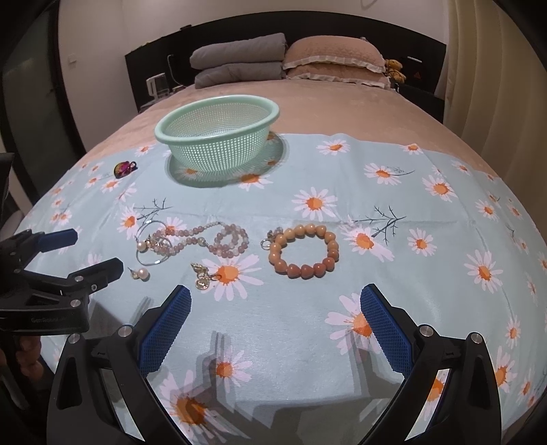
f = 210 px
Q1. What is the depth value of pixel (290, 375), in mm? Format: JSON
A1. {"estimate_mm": 125}

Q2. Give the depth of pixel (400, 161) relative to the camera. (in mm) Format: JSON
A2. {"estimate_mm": 305}

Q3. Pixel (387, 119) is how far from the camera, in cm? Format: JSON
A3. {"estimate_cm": 47.4}

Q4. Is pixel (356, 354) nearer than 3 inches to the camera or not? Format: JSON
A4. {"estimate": false}

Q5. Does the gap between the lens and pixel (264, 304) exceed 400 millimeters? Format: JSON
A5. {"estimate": false}

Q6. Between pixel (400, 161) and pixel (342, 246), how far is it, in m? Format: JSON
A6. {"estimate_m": 0.223}

